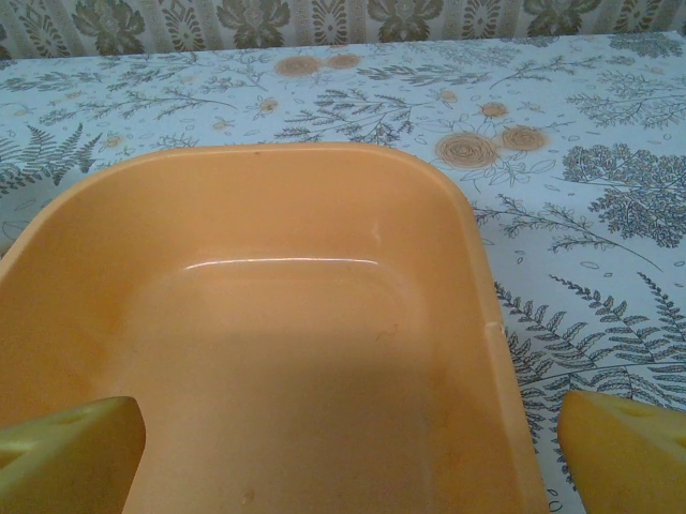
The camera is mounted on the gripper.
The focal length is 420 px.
[request] Say the depth of the empty orange bin at pixel x=471, y=257.
[reply] 5.2 inches
[request] I need to line up with the empty orange bin at pixel x=471, y=257. How far sideways?
[reply] 1.5 inches to the right
